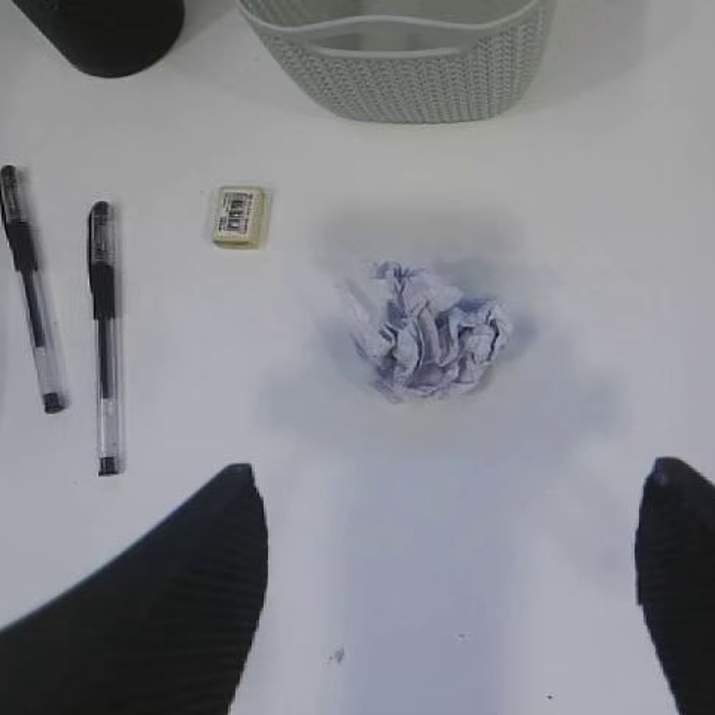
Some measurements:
- I need to point straight at the pen holder @ (110, 37). How much left/right, how much up/down in inches?
= 7.1 to the left, 2.0 up
- How far in the gripper's pointing direction does the pen holder @ (110, 37) lie beyond the fingertips in inches? Number only.
= 13.6
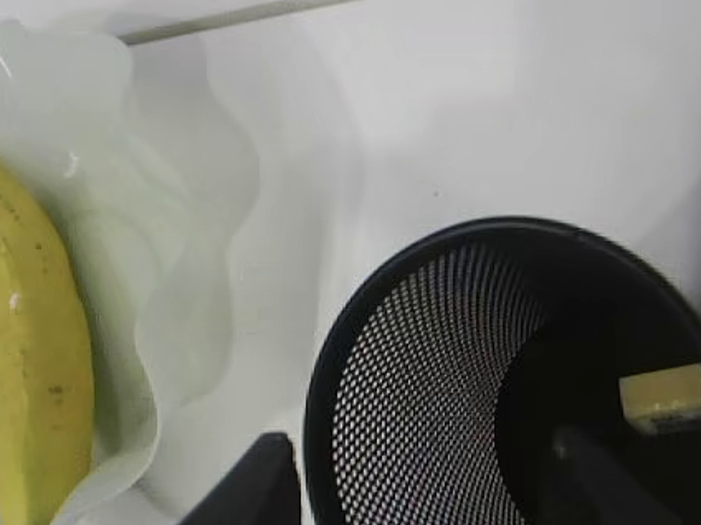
- How far in the gripper's pointing direction does the banana lie beyond the fingertips in inches? Number only.
= 8.4
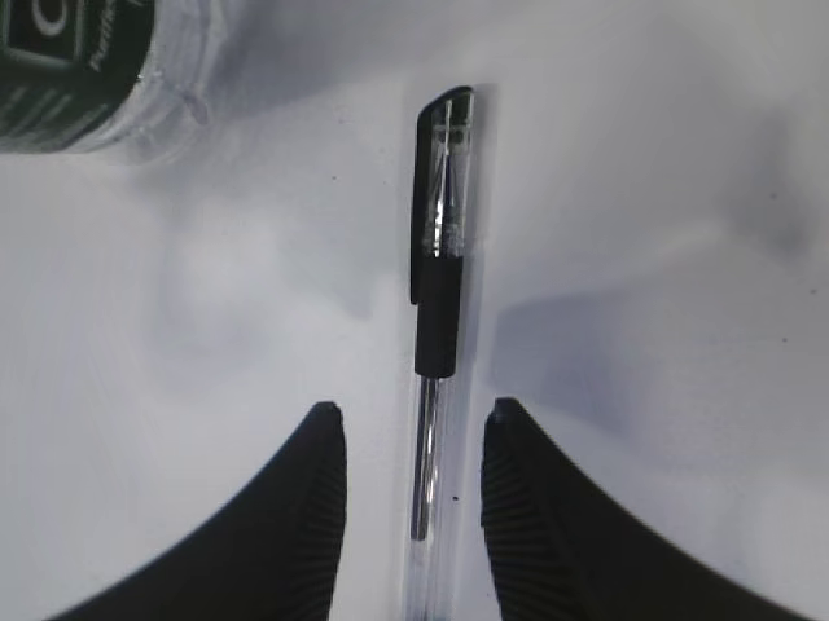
- How far in the gripper's pointing direction does the bottle lie beyond the fingertips in inches? Number only.
= 1.0
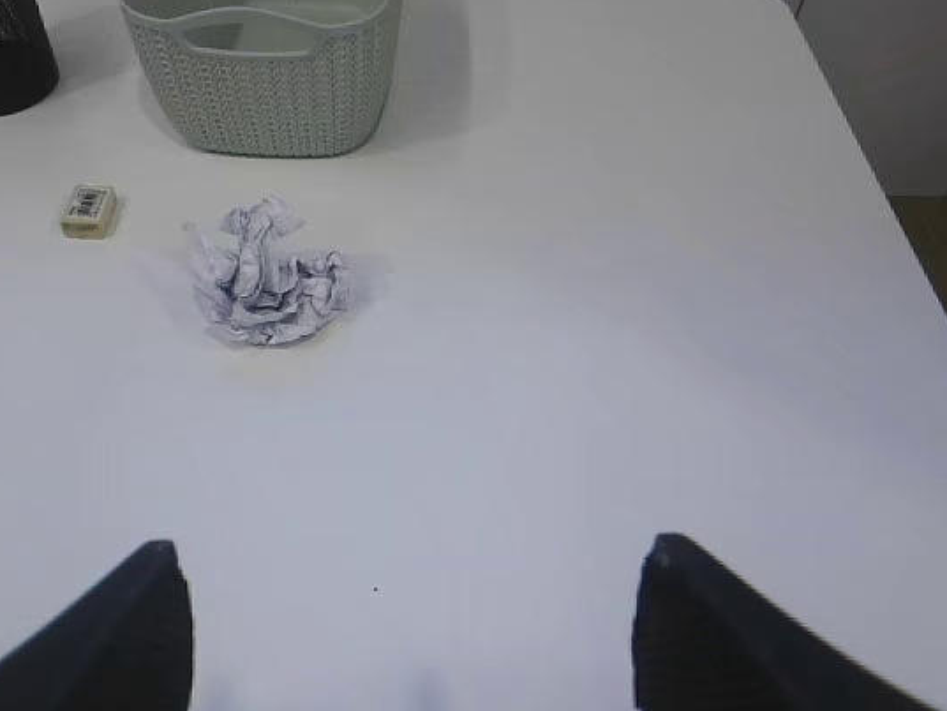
- How far in the gripper's pointing direction does the eraser lie beyond the fingertips in inches? Number only.
= 14.8
